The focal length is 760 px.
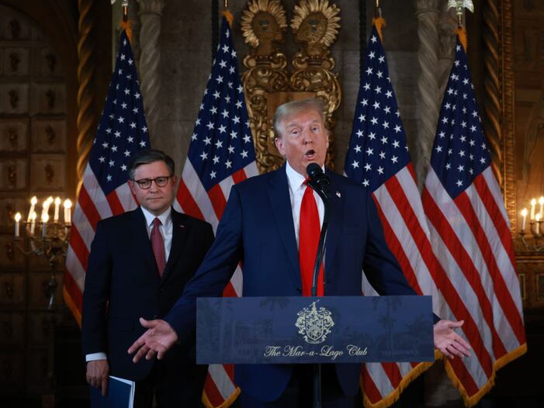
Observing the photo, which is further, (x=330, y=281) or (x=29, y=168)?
(x=29, y=168)

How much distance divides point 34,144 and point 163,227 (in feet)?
15.5

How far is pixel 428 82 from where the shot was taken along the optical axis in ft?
22.1

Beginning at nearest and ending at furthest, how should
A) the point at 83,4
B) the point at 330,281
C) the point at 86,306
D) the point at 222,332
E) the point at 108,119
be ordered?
the point at 222,332
the point at 330,281
the point at 86,306
the point at 108,119
the point at 83,4

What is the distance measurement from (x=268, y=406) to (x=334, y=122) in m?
4.38

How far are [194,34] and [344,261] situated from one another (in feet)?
14.4

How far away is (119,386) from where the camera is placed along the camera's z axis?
347 centimetres

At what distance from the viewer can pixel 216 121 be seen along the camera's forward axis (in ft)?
20.0

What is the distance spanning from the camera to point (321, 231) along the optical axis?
2.63 m

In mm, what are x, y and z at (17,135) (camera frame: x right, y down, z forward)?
(-2757, -744, 8200)

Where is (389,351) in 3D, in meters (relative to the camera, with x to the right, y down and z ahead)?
(0.37, 0.47, 2.42)

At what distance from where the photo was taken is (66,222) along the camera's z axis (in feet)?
21.2

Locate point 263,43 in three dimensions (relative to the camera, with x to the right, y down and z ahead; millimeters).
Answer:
(-78, -1474, 6927)

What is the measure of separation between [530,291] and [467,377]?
74.4 inches

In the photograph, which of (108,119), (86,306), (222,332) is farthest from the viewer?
(108,119)

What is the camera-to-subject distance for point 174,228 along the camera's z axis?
13.0ft

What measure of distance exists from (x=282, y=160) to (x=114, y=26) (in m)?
1.94

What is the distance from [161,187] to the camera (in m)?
3.91

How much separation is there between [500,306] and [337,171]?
1.88m

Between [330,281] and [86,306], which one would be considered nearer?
[330,281]

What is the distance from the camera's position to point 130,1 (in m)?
6.72

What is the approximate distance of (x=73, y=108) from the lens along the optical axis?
8160 millimetres

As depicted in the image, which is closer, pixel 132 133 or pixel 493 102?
pixel 132 133
